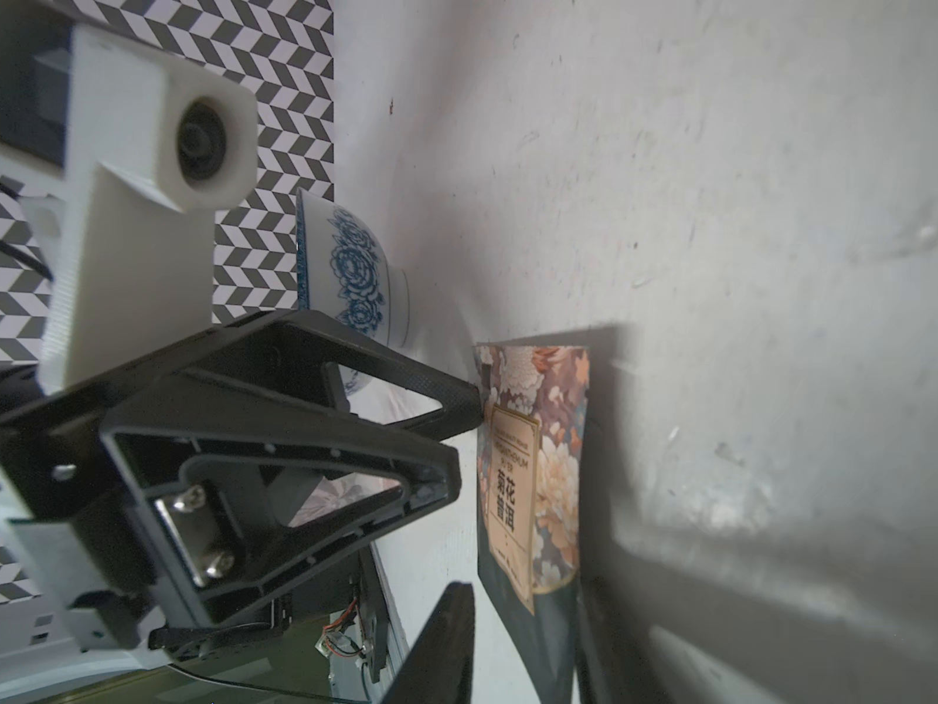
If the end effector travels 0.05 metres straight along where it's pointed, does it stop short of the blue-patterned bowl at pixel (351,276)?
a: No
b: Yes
b
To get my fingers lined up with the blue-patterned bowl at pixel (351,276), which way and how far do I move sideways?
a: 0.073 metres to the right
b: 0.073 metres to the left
b
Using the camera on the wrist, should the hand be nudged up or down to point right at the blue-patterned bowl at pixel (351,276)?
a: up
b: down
a
